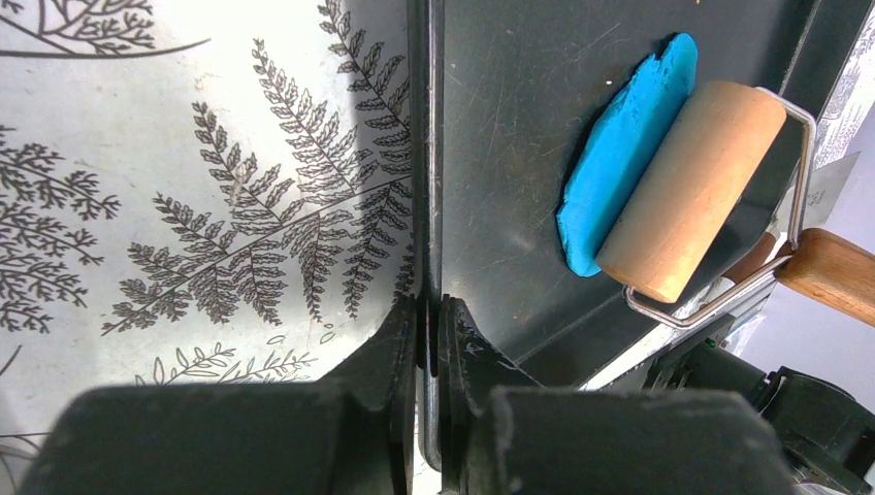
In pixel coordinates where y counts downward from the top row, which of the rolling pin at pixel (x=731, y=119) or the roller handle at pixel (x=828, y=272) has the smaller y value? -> The rolling pin
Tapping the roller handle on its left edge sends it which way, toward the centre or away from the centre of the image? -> Away from the centre
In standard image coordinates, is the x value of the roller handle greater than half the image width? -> Yes
